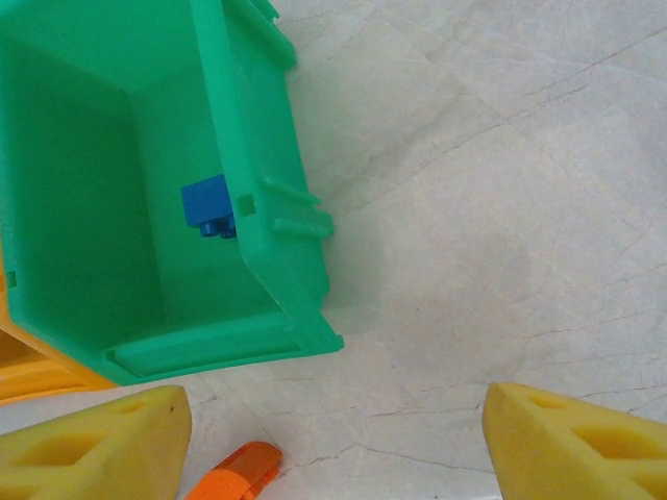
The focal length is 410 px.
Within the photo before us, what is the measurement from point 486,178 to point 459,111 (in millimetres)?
33

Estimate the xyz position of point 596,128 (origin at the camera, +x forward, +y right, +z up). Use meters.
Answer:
(0.163, 0.108, 0.049)

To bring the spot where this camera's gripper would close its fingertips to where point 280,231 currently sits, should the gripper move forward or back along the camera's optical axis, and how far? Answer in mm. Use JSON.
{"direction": "forward", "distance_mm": 46}

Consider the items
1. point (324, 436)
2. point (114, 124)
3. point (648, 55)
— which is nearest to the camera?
point (648, 55)

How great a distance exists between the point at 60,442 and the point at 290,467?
16.0 centimetres

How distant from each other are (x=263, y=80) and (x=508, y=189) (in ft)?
0.383

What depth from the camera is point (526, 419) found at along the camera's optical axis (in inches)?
2.90

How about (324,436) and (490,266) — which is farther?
(324,436)

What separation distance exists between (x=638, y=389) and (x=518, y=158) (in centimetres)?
10.2

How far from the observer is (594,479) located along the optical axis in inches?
2.20

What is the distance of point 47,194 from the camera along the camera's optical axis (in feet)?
0.595

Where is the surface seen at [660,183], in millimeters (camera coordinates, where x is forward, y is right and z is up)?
(155, 127, 26)

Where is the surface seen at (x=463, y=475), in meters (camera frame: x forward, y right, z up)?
(0.178, 0.059, -0.098)

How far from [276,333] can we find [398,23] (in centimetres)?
15.4

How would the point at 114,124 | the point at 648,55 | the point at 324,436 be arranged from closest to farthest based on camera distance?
the point at 648,55
the point at 324,436
the point at 114,124

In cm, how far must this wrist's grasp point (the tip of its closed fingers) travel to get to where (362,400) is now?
11.0

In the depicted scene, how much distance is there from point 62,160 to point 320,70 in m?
0.132

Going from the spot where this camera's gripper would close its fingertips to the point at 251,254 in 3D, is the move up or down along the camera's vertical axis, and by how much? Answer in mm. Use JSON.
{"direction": "up", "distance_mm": 34}

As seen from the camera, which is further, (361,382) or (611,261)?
(361,382)

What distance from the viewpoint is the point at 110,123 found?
0.226 m

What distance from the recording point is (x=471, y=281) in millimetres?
179

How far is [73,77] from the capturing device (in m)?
0.210

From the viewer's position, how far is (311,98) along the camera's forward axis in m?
0.208

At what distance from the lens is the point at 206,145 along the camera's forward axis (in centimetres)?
22.7

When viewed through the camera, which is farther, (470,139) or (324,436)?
(324,436)

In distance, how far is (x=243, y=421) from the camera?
0.717 ft

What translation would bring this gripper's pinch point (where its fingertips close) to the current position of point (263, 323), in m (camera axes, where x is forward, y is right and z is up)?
(0.073, -0.028, 0.006)
